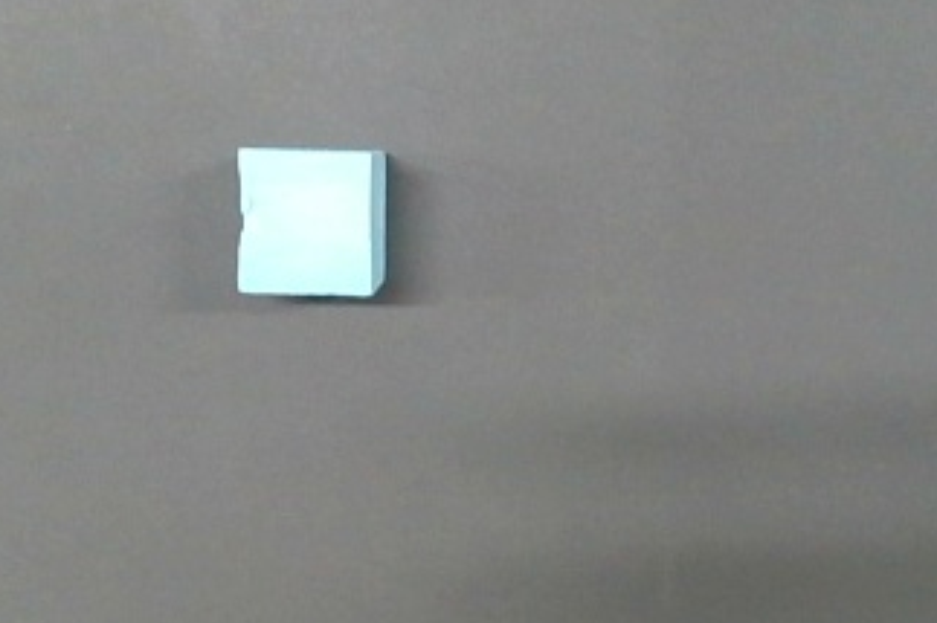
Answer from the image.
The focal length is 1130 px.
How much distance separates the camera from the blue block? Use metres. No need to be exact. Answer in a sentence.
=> From the viewpoint of this photo, the blue block is 0.49 m away.
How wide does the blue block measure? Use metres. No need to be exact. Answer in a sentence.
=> The blue block is approximately 0.06 m in width.
